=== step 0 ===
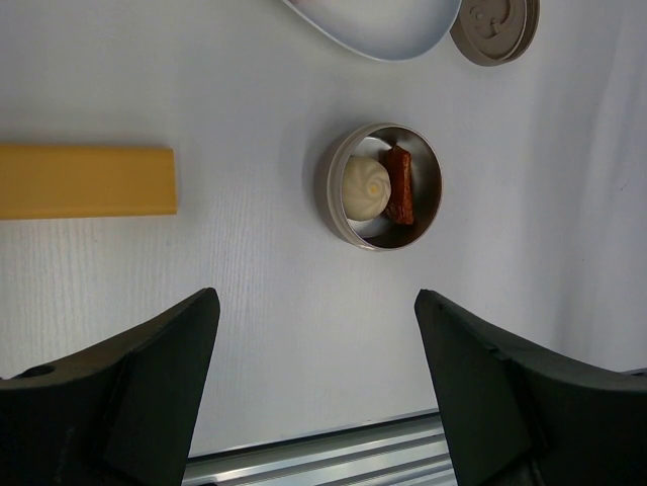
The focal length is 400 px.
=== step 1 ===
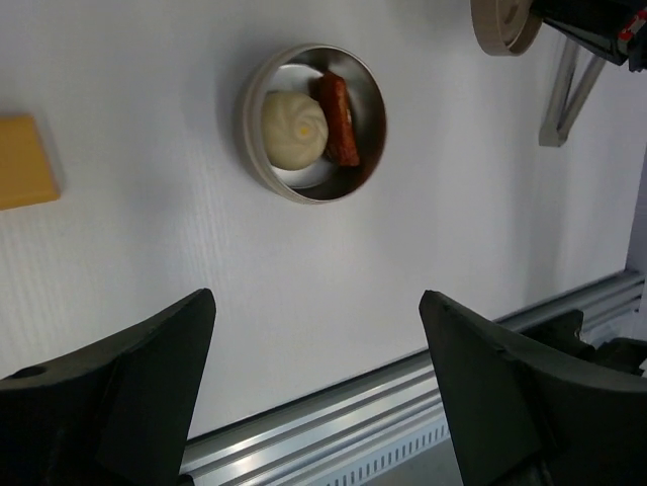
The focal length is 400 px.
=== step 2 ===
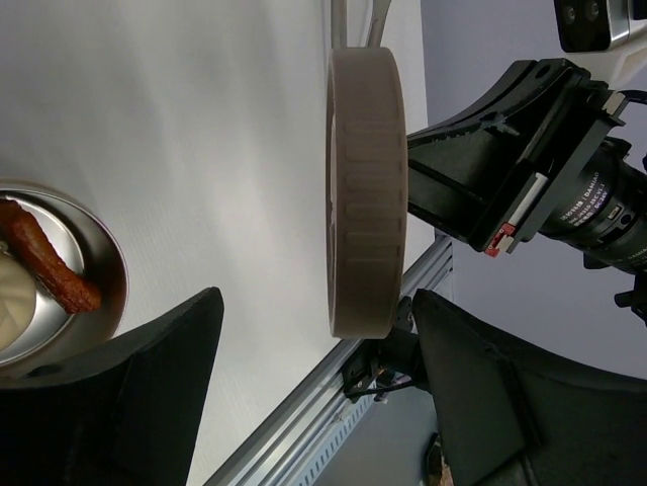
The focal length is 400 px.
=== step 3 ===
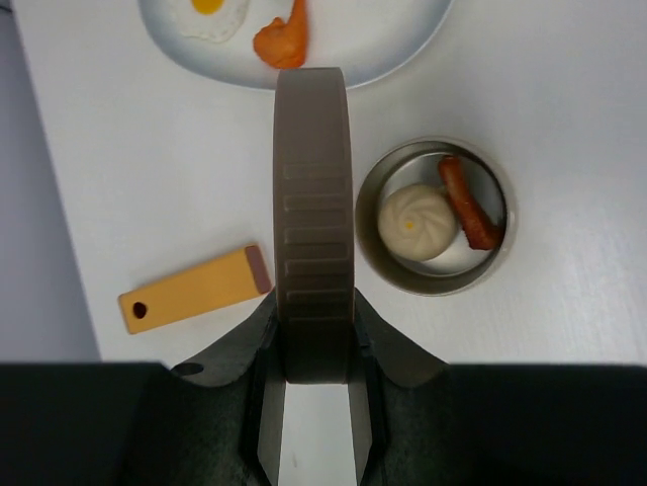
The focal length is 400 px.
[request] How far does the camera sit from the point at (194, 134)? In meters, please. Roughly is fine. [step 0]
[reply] approximately 0.32 m
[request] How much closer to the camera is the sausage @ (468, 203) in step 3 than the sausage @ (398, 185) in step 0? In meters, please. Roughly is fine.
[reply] 0.10 m
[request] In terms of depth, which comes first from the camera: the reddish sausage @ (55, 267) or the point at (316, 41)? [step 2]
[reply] the reddish sausage @ (55, 267)
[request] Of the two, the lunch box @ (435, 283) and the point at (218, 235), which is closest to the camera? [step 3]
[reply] the lunch box @ (435, 283)
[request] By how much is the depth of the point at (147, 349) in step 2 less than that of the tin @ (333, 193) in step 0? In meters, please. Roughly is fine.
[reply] 0.25 m
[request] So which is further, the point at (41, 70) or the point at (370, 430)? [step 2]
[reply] the point at (370, 430)
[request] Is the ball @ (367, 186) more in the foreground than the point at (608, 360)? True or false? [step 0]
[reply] true
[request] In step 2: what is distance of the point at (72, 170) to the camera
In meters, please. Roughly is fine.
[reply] approximately 0.25 m
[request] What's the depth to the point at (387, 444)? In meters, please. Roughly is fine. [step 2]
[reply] approximately 0.70 m
